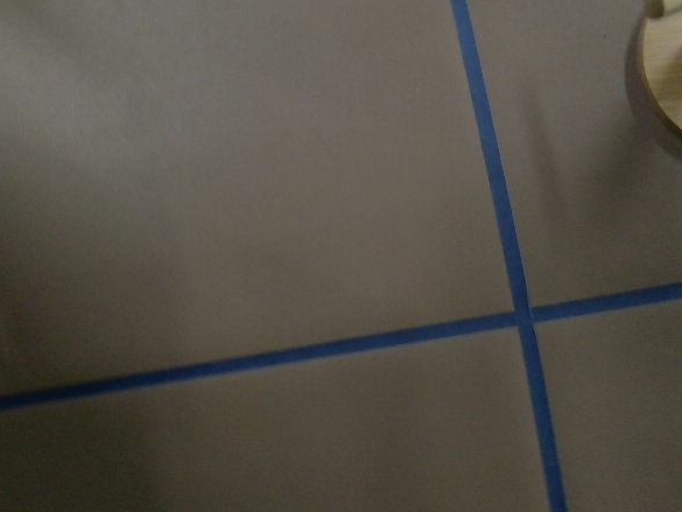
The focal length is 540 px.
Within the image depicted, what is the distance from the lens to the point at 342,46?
0.357 m

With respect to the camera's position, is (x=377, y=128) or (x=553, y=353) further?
(x=377, y=128)

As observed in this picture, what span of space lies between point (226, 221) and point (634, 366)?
0.894 feet

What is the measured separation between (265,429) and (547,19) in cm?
31.8

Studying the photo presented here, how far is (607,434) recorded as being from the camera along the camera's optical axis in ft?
1.057

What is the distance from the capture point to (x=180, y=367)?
370 mm

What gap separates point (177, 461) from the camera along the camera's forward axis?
368 millimetres

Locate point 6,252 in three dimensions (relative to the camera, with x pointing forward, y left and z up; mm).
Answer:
(395, 241, 2)

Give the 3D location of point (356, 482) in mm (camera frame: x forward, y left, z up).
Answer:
(347, -10, -145)

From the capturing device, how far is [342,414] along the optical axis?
0.350m

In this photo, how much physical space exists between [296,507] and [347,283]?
15.0 centimetres

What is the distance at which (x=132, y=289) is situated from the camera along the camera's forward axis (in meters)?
0.378

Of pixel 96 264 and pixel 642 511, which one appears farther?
pixel 96 264

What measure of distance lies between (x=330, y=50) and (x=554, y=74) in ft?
0.468

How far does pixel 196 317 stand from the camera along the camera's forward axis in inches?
14.53

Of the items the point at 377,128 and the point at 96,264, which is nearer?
the point at 377,128

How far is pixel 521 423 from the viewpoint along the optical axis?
0.331 metres

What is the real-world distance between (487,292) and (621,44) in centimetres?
17.1

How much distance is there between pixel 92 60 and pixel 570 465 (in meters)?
0.417

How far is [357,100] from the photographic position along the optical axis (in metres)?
0.354

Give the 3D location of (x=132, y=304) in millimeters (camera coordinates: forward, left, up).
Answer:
(377, 144, -34)
